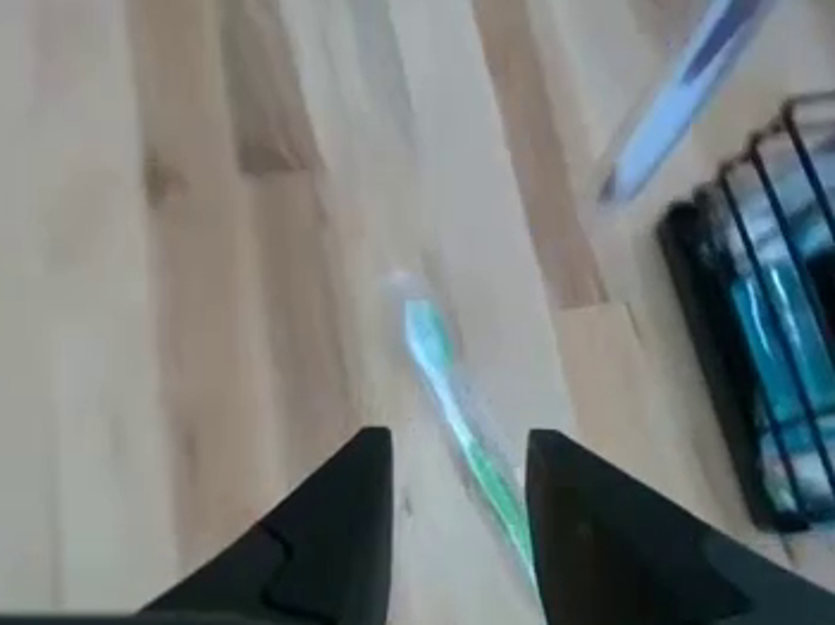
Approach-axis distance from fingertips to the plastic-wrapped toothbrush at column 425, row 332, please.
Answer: Estimated 22.7 centimeters.
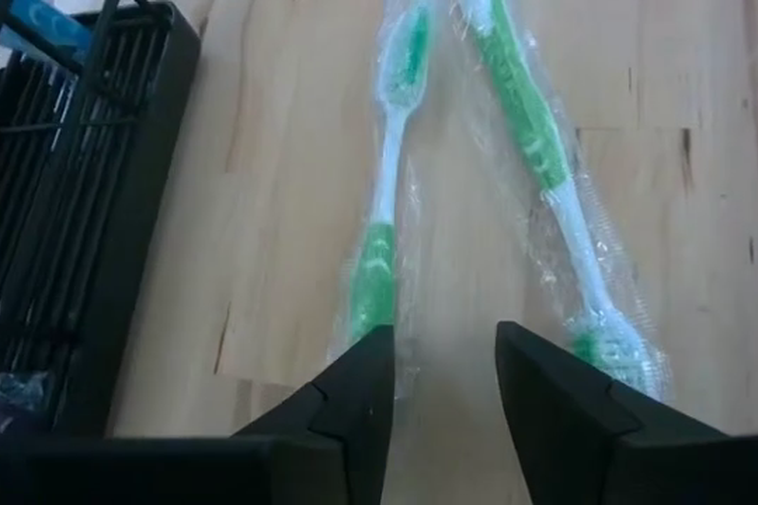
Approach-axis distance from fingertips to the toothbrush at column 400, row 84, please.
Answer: Estimated 5.1 centimeters.
